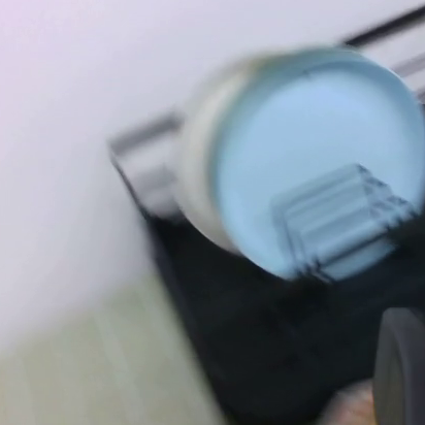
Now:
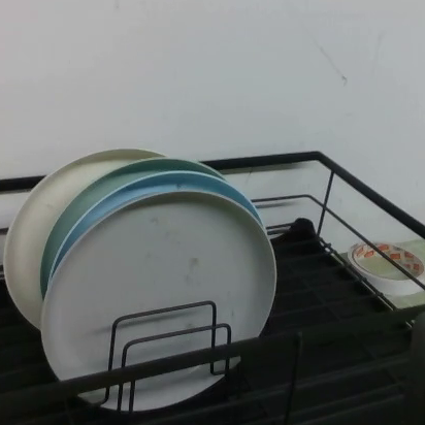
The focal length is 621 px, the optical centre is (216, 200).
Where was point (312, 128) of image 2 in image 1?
out of view
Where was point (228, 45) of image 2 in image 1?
out of view
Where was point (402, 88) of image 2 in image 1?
out of view
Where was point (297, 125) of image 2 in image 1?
out of view
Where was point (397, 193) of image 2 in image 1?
out of view
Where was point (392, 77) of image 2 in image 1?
out of view
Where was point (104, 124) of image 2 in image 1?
[226, 44]
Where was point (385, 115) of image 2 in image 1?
out of view
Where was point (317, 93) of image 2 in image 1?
out of view
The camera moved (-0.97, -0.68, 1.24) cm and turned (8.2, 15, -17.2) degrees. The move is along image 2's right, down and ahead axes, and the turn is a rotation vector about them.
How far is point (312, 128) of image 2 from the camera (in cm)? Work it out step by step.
Match in image 1: out of view, so can't triangulate
Depth by eye ≈ 75.6 cm
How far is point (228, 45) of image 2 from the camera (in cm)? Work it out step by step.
Match in image 1: out of view, so can't triangulate
Depth by eye ≈ 66.0 cm
